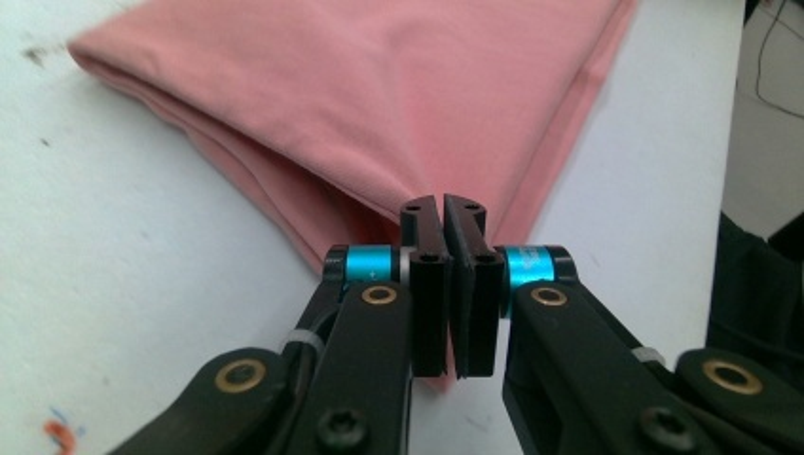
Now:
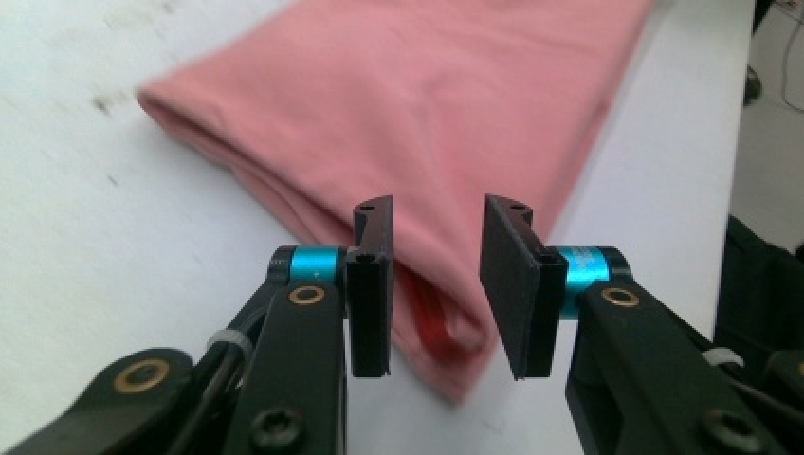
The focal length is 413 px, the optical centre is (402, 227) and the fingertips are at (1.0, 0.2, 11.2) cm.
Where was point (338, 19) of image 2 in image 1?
out of view
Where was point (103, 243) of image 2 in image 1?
[31, 215]
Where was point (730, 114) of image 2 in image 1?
[725, 97]
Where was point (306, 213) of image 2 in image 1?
[272, 183]
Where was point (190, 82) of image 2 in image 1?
[123, 32]
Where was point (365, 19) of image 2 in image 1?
out of view
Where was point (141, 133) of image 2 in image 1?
[79, 87]
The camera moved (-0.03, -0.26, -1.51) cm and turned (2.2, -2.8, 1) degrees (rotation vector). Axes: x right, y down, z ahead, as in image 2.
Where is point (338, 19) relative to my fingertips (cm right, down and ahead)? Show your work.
Same point in image 1: out of view, so can't triangulate
Depth by eye ≈ 21.1 cm
Right of the camera = (x - centre x) · depth / focal length = (338 - 402) · 21.1 / 413 = -3.3 cm
Down from the camera = (y - centre y) · depth / focal length = (19 - 227) · 21.1 / 413 = -10.6 cm
From the fingertips = (right, down, depth) - fingertips = (-3.3, -10.6, 21.1) - (1.0, 0.2, 11.2) = (-4.3, -10.8, 9.9) cm
Between the fingers? no
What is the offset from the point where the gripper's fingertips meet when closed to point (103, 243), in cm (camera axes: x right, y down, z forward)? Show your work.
Same point in image 1: (31, 215)
Lens distortion: small
Without the rotation = (31, 215) rotated by (-2.2, 2.8, -1) degrees = (66, 237)
Parallax in x = 66 - 103 = -37 px
Pixels from centre = 66 - 402 = -336 px
Depth = (focal length · move right - pixels from centre · move ahead) / parallax = (413 · (-0.03) - (-336) · (-1.51)) / (-37) = (-12.39 - 507.36) / (-37) = -519.75 / (-37) = 14.0 cm
Right of the camera = (x - centre x) · depth / focal length = (103 - 402) · 14.0 / 413 = -10.1 cm
Down from the camera = (y - centre y) · depth / focal length = (243 - 227) · 14.0 / 413 = 0.5 cm
From the fingertips = (right, down, depth) - fingertips = (-10.1, 0.5, 14.0) - (1.0, 0.2, 11.2) = (-11.1, 0.3, 2.8) cm
Between the fingers? no
